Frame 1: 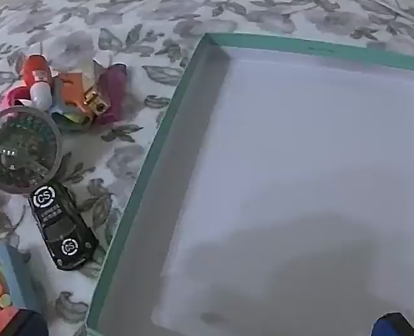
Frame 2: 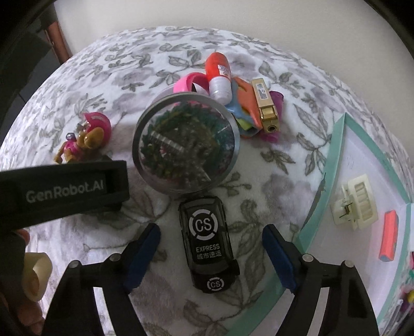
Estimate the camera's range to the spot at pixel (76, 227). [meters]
0.108 metres.

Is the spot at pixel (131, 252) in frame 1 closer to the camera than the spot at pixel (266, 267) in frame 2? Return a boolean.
False

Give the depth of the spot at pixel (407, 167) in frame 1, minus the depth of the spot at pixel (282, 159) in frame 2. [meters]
0.135 metres.

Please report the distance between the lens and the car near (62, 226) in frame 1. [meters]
0.244 metres.

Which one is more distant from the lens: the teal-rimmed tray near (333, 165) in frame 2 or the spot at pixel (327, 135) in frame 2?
The spot at pixel (327, 135) in frame 2.

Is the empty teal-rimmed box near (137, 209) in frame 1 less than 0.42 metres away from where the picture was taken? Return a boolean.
True

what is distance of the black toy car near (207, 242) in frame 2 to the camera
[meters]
0.088 metres.

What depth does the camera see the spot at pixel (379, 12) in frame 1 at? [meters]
0.425 metres.

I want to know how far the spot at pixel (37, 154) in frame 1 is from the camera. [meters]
0.276 metres.

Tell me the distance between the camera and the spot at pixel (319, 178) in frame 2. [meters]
0.132 metres.

